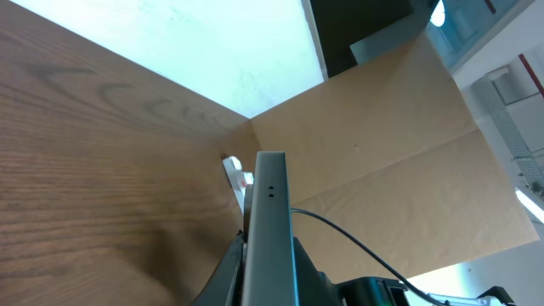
Q1. Say how far pixel column 365, row 228 is from pixel column 226, row 293. (Unit: m) Just the number.
A1. 1.067

Q2. Which one's further back, pixel column 65, row 262 or pixel column 226, row 293?
A2. pixel column 65, row 262

Q3. Please report the distance between the lens and pixel column 393, row 161. (Unit: m) Just the number.
A3. 1.029

Q4. From the camera, how far is pixel column 392, row 214? (Unit: m) Just the number.
A4. 1.015

Q5. How far is pixel column 236, row 121 from me, looking through this camera? (Unit: m) Just the number.
A5. 1.069

Q6. closer to camera: pixel column 365, row 228 or pixel column 19, row 209?
A6. pixel column 19, row 209

Q7. If I drew a straight line from pixel column 65, row 262 to pixel column 19, row 209, how long would it be? (Unit: m) Just the number.
A7. 0.069

Q8. Estimate the real-world distance between pixel column 393, row 161 and pixel column 392, row 214. (Unit: m) Just the number.
A8. 0.198

